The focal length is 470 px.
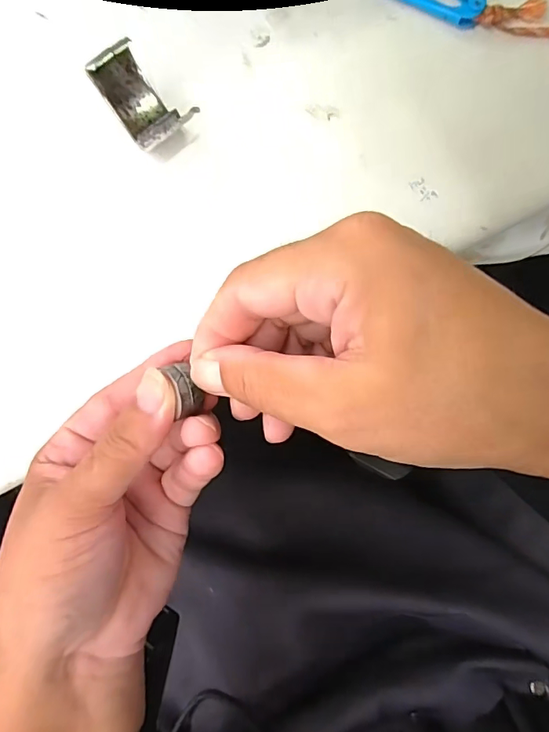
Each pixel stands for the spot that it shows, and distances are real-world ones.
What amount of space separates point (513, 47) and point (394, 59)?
0.199 feet

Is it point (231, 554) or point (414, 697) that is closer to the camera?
point (414, 697)

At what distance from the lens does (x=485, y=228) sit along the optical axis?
9.68 inches

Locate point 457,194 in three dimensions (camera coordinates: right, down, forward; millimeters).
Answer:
(96, -90, 247)

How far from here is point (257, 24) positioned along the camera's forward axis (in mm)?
262

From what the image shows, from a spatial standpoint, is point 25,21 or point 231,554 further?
point 231,554

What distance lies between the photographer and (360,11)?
0.257 m

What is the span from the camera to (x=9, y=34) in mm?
272

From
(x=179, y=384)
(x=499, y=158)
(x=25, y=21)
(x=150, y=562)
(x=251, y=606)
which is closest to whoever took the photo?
(x=179, y=384)

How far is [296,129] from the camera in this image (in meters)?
0.259

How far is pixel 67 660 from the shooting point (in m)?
0.184

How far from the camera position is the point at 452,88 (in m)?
0.249

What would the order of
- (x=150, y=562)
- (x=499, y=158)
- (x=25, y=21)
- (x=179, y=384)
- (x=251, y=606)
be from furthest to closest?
1. (x=251, y=606)
2. (x=25, y=21)
3. (x=499, y=158)
4. (x=150, y=562)
5. (x=179, y=384)

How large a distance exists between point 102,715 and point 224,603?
16.4 centimetres

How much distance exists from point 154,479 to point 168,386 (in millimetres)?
59

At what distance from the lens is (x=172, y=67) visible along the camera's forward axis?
264mm

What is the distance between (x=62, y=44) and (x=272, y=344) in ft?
0.755

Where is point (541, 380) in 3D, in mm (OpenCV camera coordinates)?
(72, 4, 126)

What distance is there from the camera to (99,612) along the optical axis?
0.607ft

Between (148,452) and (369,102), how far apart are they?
0.701 feet

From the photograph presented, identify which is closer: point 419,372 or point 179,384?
point 419,372

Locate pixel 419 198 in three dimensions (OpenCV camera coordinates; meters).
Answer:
(0.077, -0.089, 0.250)

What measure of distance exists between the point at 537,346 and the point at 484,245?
174 millimetres
